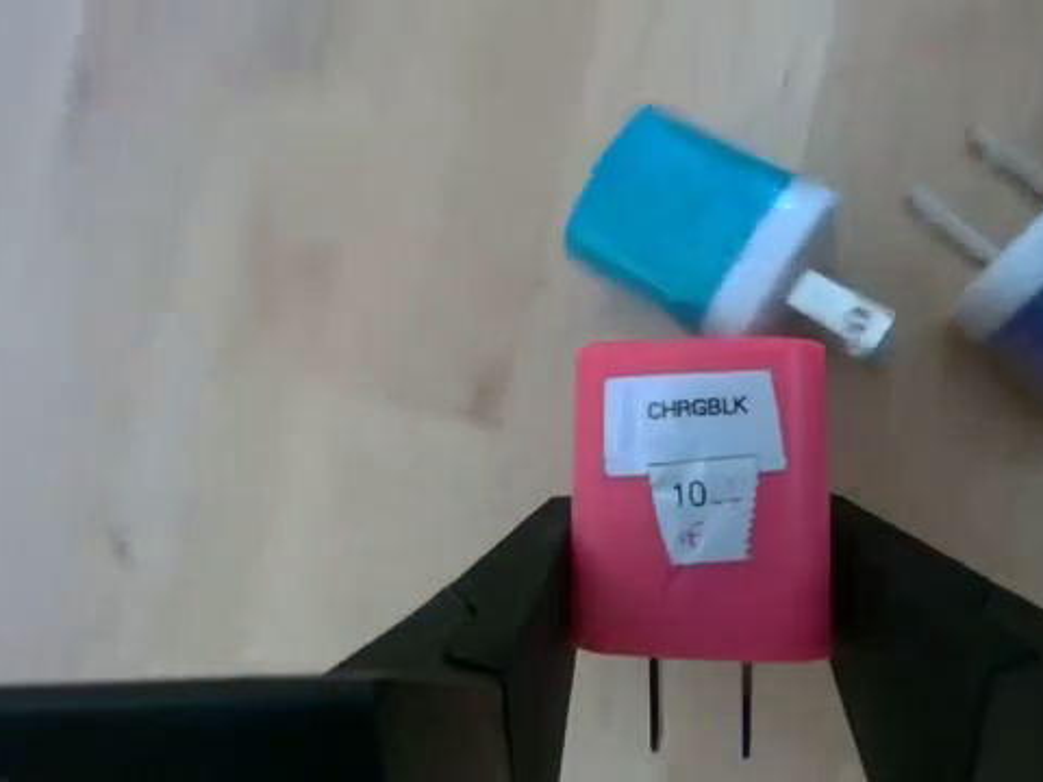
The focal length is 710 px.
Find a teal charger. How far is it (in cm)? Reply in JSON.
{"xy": [700, 226], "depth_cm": 11.0}
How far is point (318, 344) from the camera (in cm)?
16.3
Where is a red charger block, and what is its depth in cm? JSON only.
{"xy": [700, 485], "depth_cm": 8.6}
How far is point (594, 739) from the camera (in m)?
0.135
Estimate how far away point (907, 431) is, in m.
0.126
